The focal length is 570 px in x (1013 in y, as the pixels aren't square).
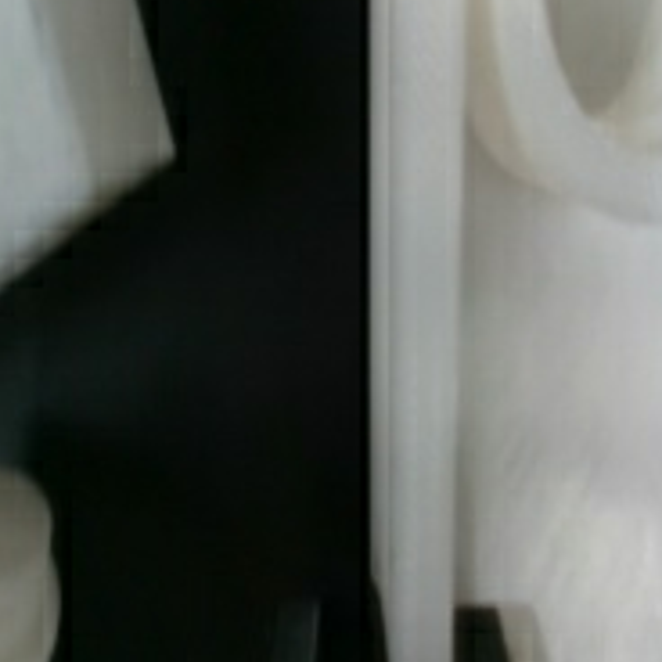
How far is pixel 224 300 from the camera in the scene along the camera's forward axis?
0.095 meters

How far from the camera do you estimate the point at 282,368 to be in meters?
0.097

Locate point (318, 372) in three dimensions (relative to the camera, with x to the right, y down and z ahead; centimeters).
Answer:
(-0.2, 0.4, 9.7)

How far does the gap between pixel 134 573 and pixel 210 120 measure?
0.046m

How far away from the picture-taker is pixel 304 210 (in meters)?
0.093

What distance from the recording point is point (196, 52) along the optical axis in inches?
3.54

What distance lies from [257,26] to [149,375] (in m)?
0.037

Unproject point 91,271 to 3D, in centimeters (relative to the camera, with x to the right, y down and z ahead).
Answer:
(-3.8, -0.5, 9.5)

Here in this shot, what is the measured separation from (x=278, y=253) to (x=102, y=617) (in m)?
0.048

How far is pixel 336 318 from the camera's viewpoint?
0.096 m

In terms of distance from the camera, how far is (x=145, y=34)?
9.0 cm

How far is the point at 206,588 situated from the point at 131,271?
3.3cm

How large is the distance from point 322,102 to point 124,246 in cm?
3.4

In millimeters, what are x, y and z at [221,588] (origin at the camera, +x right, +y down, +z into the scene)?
(-19, 26, 102)

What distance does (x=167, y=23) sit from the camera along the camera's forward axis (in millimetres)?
90

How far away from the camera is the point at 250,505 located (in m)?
0.100

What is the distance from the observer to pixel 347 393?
3.84 inches

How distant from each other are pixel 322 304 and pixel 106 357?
0.118 ft
